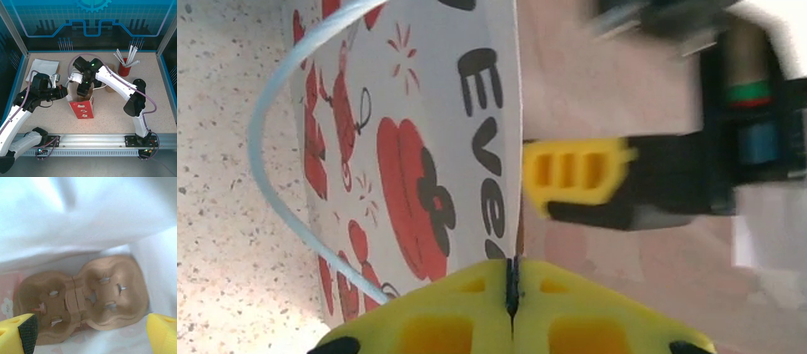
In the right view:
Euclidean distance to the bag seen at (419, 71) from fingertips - 0.07 m
